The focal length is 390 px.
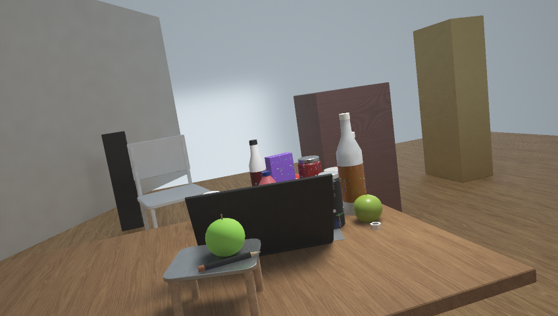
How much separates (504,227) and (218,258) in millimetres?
2399

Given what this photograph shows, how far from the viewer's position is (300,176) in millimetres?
1386

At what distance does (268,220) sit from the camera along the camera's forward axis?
0.907 meters

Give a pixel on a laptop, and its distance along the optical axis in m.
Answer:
[272,212], 0.896 m

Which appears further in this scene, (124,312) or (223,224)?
(124,312)

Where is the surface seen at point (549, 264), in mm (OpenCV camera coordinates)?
(1368, 541, 1985)

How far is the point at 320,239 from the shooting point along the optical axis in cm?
96.5

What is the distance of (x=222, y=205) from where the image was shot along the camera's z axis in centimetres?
86.3

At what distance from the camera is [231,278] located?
86.7cm

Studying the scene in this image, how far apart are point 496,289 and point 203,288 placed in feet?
1.868

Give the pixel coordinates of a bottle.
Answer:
(349,166)

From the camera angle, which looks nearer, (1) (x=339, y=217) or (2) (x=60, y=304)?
(2) (x=60, y=304)

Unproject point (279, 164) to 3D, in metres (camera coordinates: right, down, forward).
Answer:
(0.003, 0.022, 1.349)

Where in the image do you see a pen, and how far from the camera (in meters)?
[226,261], 0.677 meters

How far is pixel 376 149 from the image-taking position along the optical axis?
261.2 centimetres

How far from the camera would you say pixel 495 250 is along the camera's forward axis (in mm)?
2225

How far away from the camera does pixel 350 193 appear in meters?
1.155

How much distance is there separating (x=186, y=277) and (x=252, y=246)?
0.142m

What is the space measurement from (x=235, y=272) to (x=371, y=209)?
51.7 centimetres
